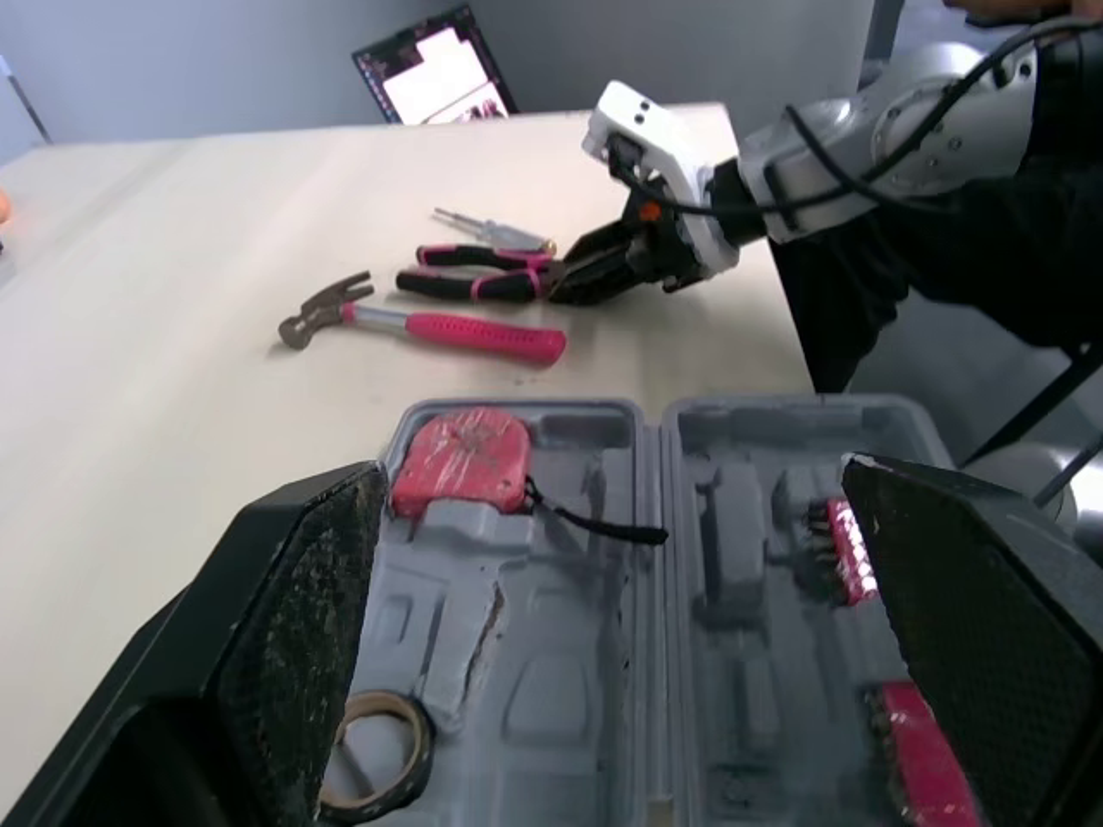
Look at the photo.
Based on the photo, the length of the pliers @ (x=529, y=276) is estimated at 4.3 inches.
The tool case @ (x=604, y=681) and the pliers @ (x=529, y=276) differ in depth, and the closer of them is the tool case.
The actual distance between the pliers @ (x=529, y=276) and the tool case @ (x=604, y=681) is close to 10.5 inches.
